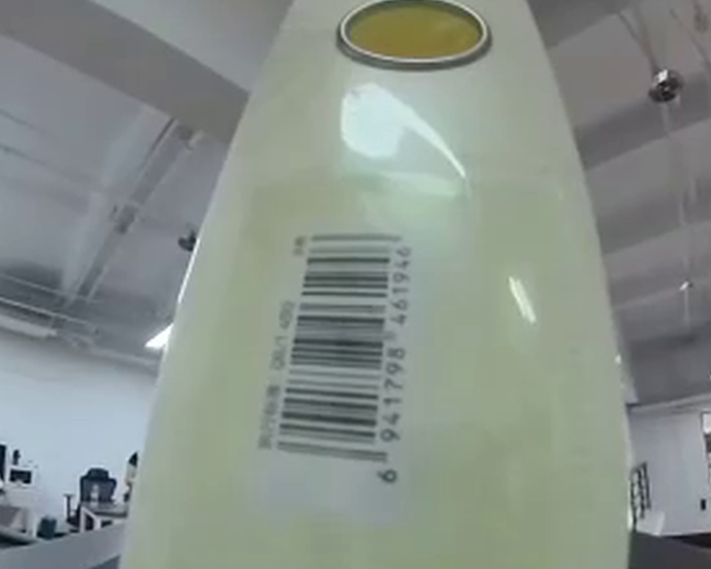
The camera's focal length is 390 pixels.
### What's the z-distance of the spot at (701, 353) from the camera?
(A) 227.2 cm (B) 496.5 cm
B

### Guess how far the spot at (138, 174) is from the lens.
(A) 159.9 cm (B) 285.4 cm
B

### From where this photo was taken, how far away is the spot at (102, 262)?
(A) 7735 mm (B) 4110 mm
B

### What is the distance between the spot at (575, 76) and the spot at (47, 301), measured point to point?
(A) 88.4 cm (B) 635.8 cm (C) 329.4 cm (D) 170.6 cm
B

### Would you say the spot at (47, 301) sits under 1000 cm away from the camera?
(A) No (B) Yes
B

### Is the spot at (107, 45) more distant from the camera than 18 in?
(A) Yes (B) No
A

